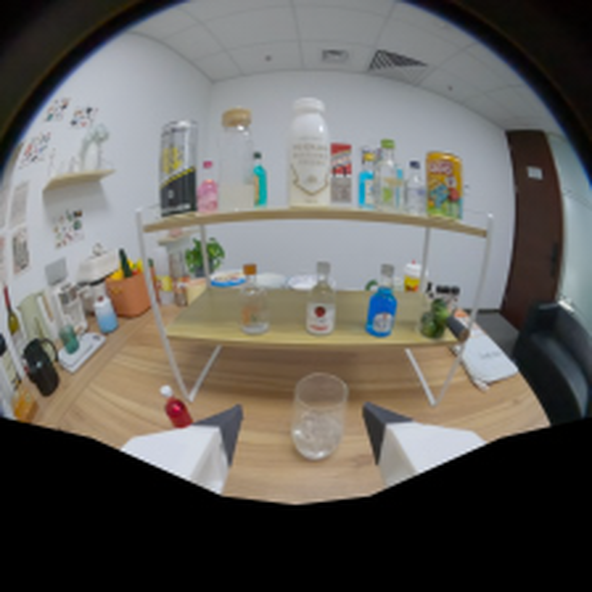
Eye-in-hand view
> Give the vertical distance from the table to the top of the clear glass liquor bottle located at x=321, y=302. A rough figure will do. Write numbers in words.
twenty-five centimetres
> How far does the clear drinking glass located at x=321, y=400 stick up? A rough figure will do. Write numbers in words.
fourteen centimetres
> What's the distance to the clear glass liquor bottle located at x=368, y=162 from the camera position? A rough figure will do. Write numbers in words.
thirty-two centimetres
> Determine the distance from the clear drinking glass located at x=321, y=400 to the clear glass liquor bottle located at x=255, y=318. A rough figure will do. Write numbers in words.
fifteen centimetres
